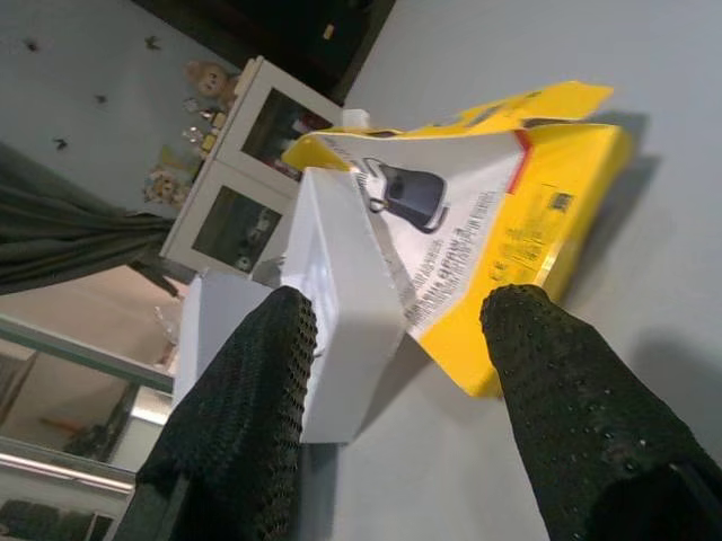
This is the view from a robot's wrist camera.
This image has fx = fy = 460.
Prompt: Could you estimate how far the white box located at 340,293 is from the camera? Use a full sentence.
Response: The camera sees the white box located at 340,293 at a depth of 20.9 centimetres.

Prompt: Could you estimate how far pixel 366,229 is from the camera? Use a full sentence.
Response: The camera sees pixel 366,229 at a depth of 25.1 centimetres.

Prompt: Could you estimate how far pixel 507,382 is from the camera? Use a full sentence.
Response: The camera sees pixel 507,382 at a depth of 9.2 centimetres.

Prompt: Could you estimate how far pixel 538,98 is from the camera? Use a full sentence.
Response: The camera sees pixel 538,98 at a depth of 17.1 centimetres.

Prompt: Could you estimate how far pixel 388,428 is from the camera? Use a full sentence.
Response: The camera sees pixel 388,428 at a depth of 21.8 centimetres.

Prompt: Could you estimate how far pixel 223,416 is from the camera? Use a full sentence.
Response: The camera sees pixel 223,416 at a depth of 6.4 centimetres.

